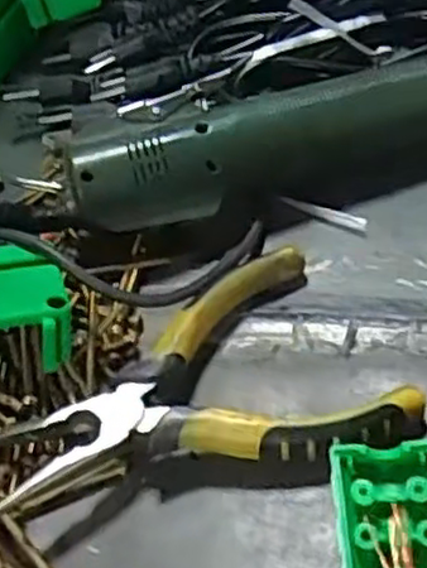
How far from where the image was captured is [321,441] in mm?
305

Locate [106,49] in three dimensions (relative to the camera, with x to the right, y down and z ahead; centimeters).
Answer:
(-6.0, -13.2, 47.0)

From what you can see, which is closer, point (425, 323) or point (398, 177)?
point (425, 323)

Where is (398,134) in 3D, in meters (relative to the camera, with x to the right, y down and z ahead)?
(0.083, -0.068, 0.391)

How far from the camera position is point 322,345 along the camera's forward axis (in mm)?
347

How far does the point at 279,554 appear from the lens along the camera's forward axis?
300 mm

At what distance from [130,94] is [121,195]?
0.305 ft

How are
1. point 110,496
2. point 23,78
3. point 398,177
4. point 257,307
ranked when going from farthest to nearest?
point 23,78, point 398,177, point 257,307, point 110,496

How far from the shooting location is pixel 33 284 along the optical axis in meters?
0.325

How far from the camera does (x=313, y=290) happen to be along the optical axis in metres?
0.363

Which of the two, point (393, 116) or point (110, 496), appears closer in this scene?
point (110, 496)

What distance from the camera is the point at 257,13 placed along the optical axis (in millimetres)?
461

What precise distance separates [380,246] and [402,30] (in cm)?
12.9

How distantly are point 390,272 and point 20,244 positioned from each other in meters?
0.151

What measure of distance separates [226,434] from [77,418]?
0.054m

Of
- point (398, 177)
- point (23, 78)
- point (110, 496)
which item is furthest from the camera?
point (23, 78)

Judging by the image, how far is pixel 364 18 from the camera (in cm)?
43.1

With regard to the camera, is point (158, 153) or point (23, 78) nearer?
point (158, 153)

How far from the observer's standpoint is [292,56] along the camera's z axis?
1.394 feet

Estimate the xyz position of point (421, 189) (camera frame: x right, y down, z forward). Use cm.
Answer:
(9.1, -4.2, 38.7)

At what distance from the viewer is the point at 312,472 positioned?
31.0cm

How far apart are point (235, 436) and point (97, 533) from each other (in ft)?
0.197

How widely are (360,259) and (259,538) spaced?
0.124 m
